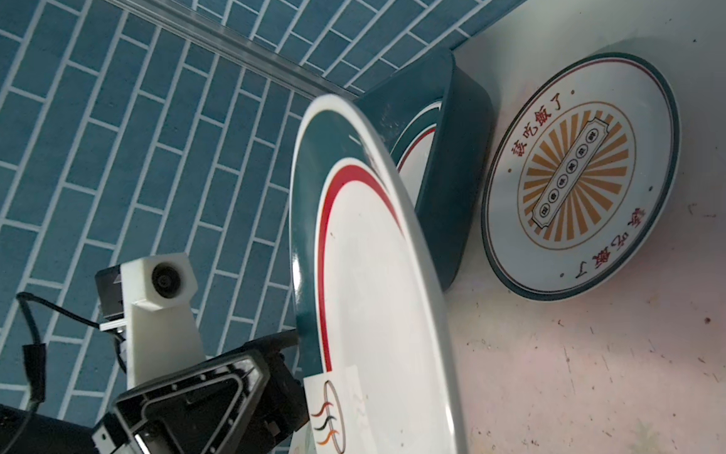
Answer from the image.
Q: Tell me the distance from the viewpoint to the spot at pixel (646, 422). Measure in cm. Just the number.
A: 20.9
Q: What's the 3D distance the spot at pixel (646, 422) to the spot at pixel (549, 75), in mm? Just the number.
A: 287
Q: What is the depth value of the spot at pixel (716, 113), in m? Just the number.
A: 0.219
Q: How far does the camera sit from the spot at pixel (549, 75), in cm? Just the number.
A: 37.1
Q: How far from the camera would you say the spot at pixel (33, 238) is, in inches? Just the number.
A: 26.7
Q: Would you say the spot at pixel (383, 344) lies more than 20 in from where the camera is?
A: no
